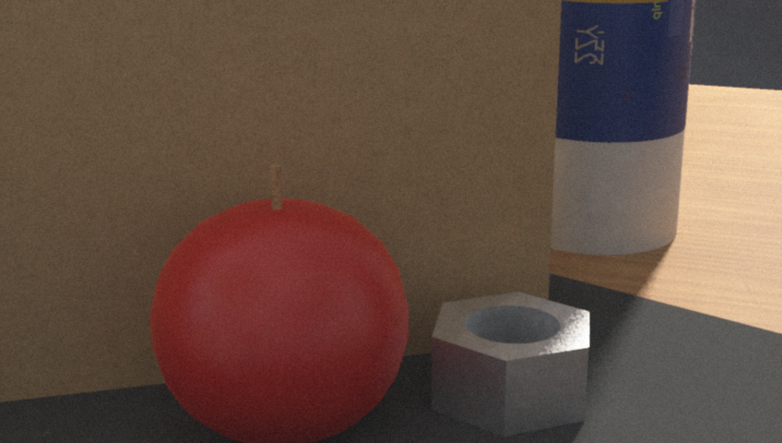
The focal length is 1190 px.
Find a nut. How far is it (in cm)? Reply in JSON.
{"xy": [510, 372], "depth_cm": 28.4}
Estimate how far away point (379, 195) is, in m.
0.316
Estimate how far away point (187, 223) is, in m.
0.305
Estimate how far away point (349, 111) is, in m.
0.307
